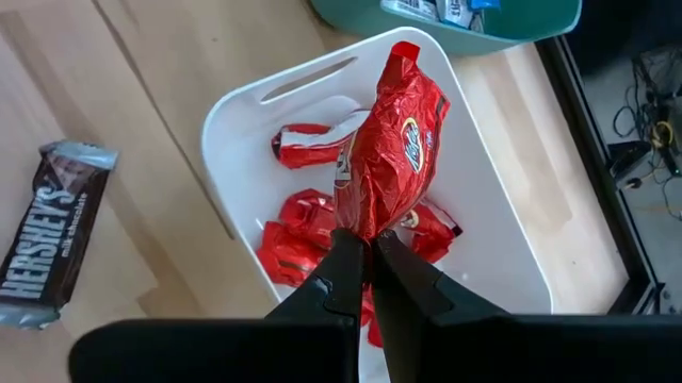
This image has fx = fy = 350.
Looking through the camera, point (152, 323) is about 3.5 cm away.
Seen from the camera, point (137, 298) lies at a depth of 18.1 cm.
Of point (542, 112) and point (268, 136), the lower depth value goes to point (268, 136).
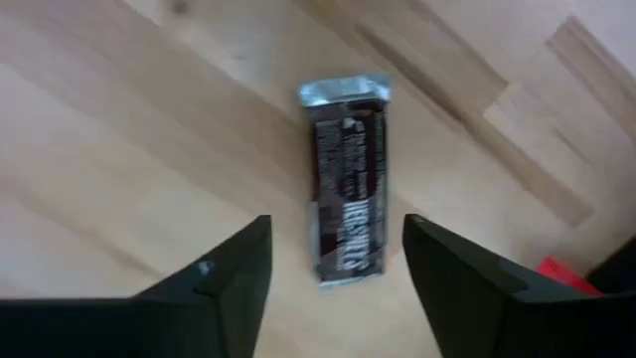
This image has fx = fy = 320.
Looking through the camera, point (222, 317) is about 6.1 cm away.
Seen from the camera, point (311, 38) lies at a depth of 11.2 cm.
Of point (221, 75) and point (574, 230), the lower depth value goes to point (221, 75).
